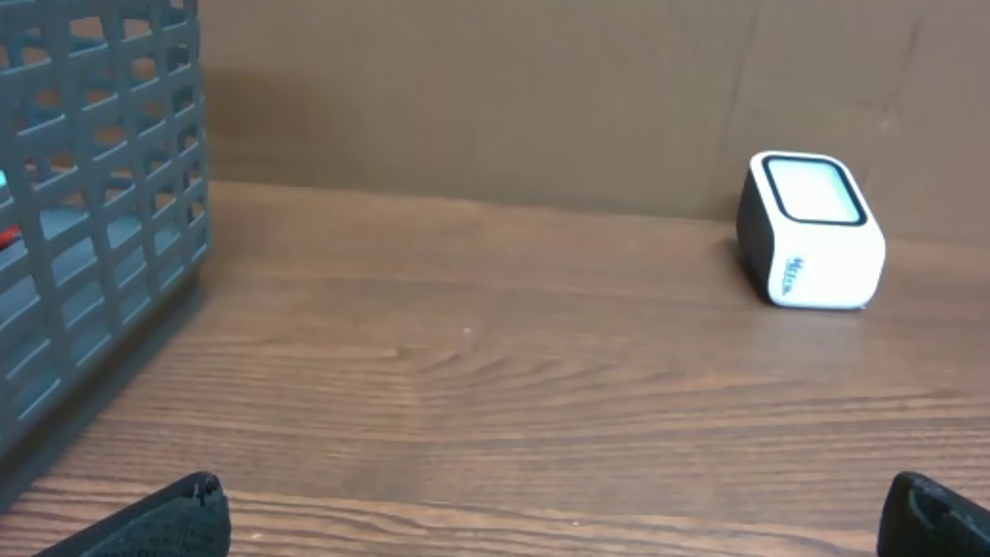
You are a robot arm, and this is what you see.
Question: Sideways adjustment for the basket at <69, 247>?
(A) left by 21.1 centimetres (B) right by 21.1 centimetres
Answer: A

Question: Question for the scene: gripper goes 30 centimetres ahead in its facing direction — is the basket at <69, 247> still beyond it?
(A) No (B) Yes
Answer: A

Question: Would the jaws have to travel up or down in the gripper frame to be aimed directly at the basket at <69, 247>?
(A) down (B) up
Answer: A

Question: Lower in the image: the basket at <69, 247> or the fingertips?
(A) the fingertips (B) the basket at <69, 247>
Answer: A

